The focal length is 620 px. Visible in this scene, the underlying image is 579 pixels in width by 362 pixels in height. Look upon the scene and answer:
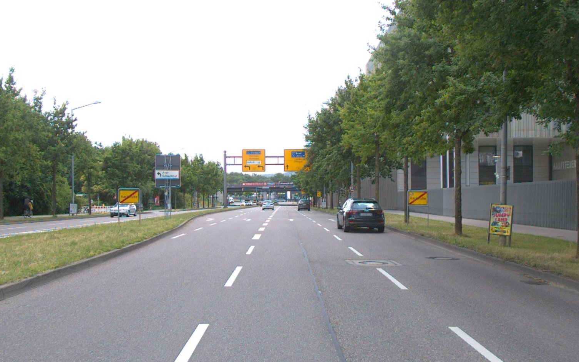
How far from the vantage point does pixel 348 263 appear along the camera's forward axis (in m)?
13.9

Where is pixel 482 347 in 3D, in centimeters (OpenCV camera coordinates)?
(196, 161, 624)

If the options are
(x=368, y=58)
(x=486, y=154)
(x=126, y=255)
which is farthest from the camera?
(x=486, y=154)

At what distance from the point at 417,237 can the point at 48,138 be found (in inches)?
1286

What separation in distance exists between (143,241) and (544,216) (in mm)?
21679

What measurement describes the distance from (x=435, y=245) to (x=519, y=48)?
28.2ft

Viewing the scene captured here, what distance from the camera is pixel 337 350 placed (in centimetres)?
612

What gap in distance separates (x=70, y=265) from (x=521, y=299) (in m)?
8.02

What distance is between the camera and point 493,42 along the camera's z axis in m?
11.7

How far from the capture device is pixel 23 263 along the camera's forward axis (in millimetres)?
11236

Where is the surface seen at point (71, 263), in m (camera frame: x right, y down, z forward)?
(-4.22, 1.51, 12.00)

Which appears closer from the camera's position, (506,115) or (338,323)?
(338,323)

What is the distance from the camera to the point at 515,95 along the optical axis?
638 inches

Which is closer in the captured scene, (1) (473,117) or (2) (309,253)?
(2) (309,253)

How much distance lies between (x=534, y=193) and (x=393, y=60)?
45.9 ft

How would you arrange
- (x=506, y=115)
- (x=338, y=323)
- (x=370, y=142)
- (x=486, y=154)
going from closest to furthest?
(x=338, y=323), (x=506, y=115), (x=370, y=142), (x=486, y=154)

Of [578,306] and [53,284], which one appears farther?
[53,284]

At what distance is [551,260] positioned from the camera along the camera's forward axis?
12988mm

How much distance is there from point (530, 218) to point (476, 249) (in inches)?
736

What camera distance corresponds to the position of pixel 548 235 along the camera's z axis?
2360 cm

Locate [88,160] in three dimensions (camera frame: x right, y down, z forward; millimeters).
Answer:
(-20321, -1937, 62857)

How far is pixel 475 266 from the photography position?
45.1ft

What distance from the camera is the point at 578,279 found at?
10650 mm
